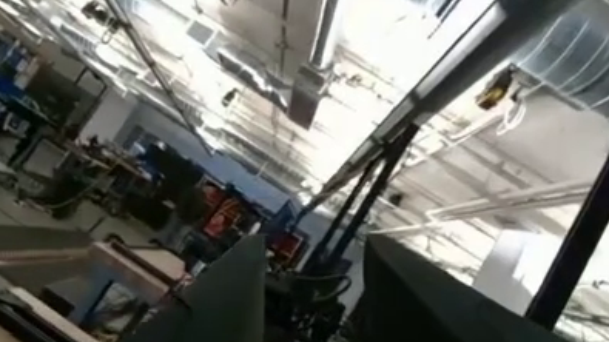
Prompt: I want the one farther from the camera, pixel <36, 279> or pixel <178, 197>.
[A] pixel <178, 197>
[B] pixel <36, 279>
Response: A

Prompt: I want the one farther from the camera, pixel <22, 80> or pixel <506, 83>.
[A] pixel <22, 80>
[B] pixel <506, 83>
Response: A

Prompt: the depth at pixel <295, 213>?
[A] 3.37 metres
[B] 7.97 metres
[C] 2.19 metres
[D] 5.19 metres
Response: D

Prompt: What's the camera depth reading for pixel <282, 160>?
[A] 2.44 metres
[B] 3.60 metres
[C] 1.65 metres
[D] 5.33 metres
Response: D

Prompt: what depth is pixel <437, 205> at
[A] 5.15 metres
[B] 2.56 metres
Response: A

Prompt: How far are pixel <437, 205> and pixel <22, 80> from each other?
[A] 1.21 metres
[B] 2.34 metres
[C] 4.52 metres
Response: C

